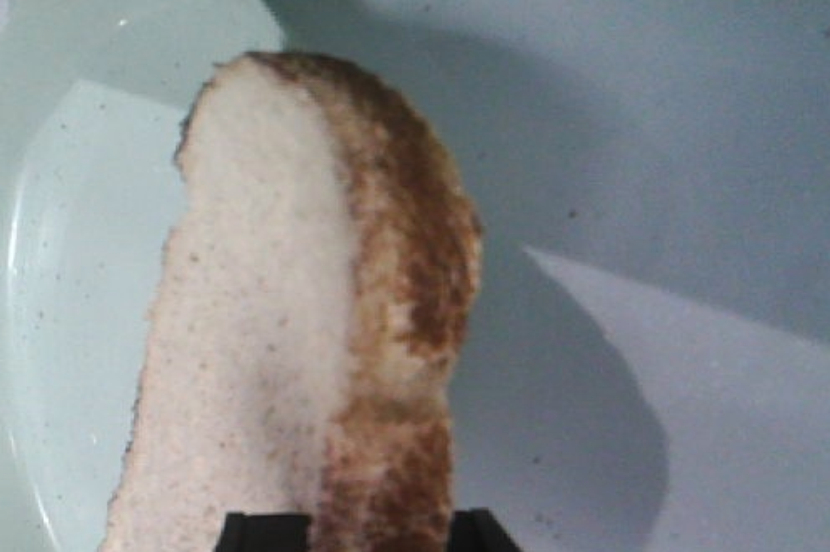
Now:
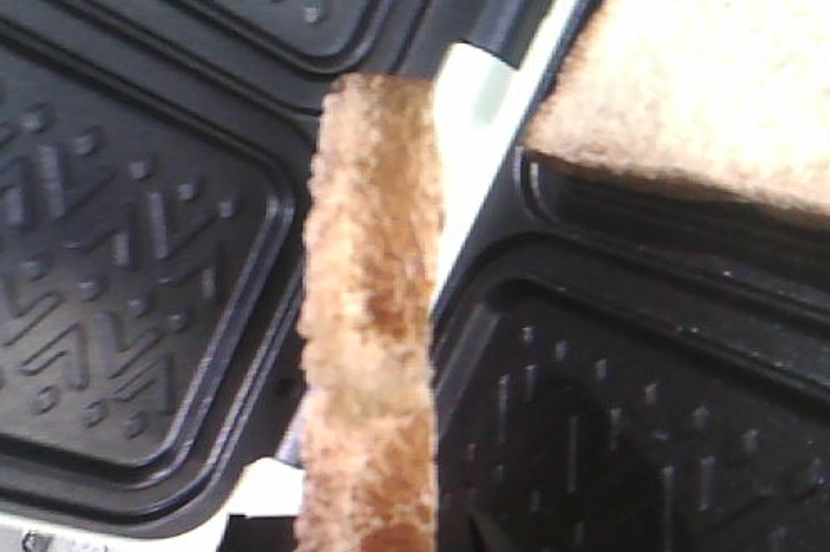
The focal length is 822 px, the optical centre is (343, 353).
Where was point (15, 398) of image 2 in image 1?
out of view
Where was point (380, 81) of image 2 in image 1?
moved
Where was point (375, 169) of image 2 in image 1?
moved
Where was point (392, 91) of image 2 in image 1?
moved
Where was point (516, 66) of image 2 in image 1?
out of view
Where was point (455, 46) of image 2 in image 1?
out of view
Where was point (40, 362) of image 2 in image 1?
out of view
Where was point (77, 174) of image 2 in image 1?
out of view
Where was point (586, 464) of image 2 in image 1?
out of view
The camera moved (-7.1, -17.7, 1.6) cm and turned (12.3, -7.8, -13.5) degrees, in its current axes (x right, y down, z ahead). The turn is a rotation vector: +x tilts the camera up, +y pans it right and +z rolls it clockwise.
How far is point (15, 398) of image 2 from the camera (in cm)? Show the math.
In image 1: out of view, so can't triangulate
Depth by eye ≈ 21.5 cm
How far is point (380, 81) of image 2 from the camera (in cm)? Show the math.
In image 1: it moved, so can't triangulate
Depth by eye ≈ 10.5 cm
